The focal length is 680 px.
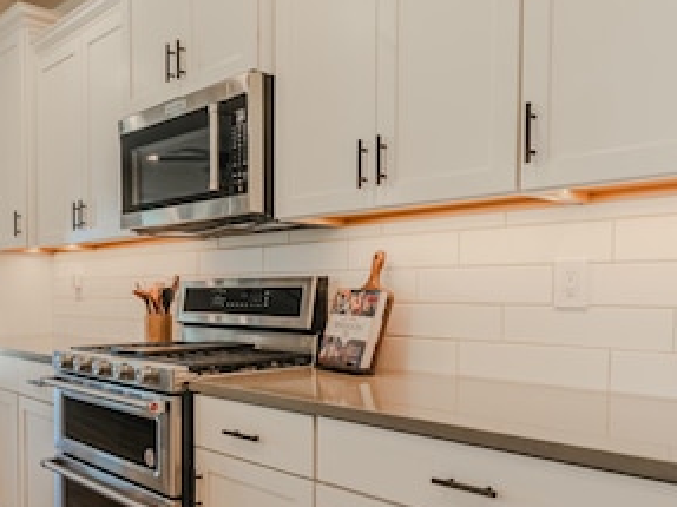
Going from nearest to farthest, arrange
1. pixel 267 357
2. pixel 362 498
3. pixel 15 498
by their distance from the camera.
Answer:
pixel 362 498 < pixel 267 357 < pixel 15 498

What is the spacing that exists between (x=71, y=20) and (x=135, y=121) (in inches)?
32.8

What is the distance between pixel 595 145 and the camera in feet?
5.05

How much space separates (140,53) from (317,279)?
43.1 inches

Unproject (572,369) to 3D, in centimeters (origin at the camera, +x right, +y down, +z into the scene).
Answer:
(55, 29, 180)

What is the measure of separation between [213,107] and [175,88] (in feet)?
1.04

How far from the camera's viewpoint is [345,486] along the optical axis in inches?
59.6

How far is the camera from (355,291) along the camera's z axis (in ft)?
7.15

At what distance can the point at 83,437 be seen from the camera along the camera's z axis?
214cm

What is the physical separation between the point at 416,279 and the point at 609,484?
0.99 meters

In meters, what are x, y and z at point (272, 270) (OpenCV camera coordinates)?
(-0.25, 0.06, 2.48)

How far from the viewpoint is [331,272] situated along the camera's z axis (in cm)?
230

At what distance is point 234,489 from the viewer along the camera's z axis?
1755 mm

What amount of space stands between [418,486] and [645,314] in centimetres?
69

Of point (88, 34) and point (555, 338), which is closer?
point (555, 338)

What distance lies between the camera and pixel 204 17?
2.27 m

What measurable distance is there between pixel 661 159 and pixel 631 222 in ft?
1.03

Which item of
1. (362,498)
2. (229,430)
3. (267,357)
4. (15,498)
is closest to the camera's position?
(362,498)

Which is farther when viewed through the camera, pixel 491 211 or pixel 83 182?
pixel 83 182

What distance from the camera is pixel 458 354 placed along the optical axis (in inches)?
78.8

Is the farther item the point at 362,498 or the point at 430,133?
the point at 430,133

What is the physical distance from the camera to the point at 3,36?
3301 mm

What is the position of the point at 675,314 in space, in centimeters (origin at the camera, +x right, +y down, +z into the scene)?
(72, 14, 167)
